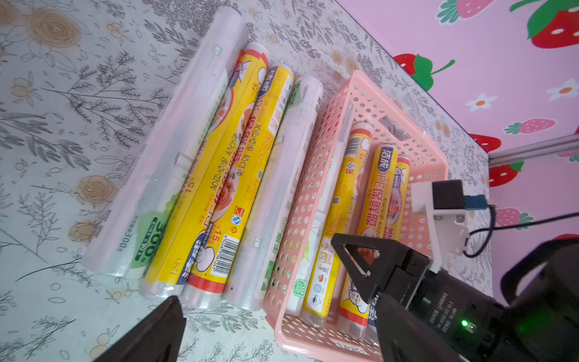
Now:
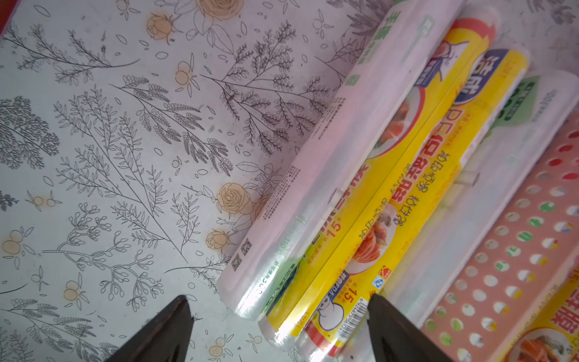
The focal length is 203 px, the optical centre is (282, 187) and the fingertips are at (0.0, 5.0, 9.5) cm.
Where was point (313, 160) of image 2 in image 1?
[156, 135]
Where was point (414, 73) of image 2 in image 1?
[218, 76]
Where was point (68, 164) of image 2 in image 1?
out of view
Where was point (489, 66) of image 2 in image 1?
[271, 75]
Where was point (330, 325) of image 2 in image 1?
[205, 265]
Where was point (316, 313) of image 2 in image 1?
[193, 262]
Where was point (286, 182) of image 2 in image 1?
[137, 156]
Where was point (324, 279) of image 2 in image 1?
[188, 225]
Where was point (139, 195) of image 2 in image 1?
out of view
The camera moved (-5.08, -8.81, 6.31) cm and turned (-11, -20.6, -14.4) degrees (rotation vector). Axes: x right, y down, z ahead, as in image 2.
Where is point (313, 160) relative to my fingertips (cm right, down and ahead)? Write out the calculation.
Same point in image 1: (156, 135)
Lens distortion: small
Without the rotation = (156, 135) rotated by (11, 20.6, 14.4) degrees = (255, 81)
Parallax in y = 81 - 160 = -79 px
Pixels from centre = 81 - 187 = -106 px
Depth = (focal length * move down - pixels from centre * move ahead) / parallax = (203 * (-8.81) - (-106) * 6.31) / (-79) = (-1788.43 - (-668.86)) / (-79) = -1119.57 / (-79) = 14.2 cm
Right of the camera ≈ 2.2 cm
Down from the camera ≈ -1.7 cm
Offset = (right, down, depth) - fingertips = (2.2, -1.7, 14.2) - (0.0, 5.0, 9.5) = (2.2, -6.7, 4.7) cm
If I closed now, would that point be between the fingertips? no
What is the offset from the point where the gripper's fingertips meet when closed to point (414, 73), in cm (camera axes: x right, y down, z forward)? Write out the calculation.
Same point in image 1: (218, 76)
Lens distortion: small
Without the rotation = (218, 76) rotated by (11, 20.6, 14.4) degrees = (327, 17)
Parallax in x = 327 - 414 = -87 px
Pixels from centre = 327 - 282 = 45 px
Depth = (focal length * move right - pixels from centre * move ahead) / parallax = (203 * (-5.08) - 45 * 6.31) / (-87) = (-1031.24 - 283.95) / (-87) = -1315.19 / (-87) = 15.1 cm
Right of the camera ≈ 9.9 cm
Down from the camera ≈ -8.0 cm
Offset = (right, down, depth) - fingertips = (9.9, -8.0, 15.1) - (0.0, 5.0, 9.5) = (9.9, -13.0, 5.6) cm
If I closed now, would that point be between the fingertips? no
